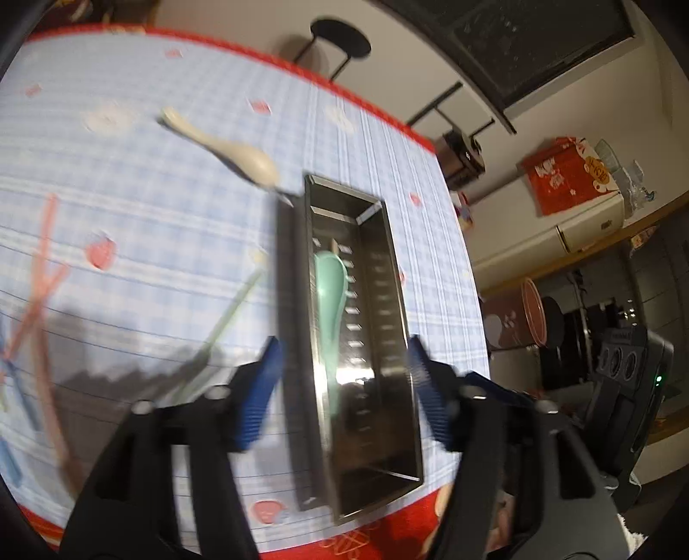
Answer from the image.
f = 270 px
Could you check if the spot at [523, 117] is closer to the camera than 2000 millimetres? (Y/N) Y
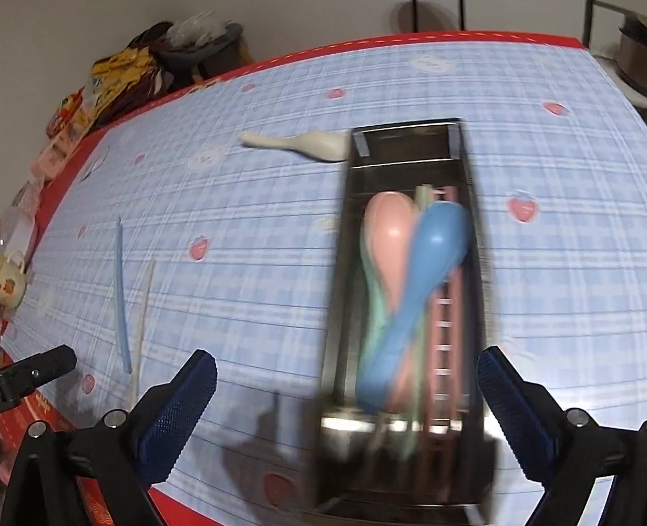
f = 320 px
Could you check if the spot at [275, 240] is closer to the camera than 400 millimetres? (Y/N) Y
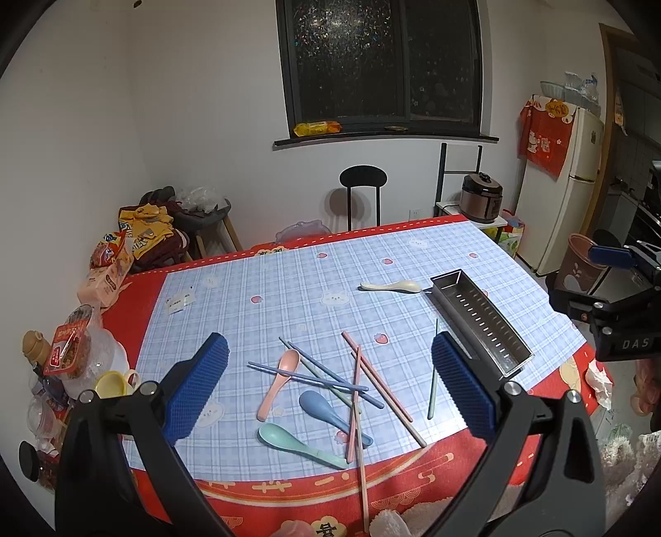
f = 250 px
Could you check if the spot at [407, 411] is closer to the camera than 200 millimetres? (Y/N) N
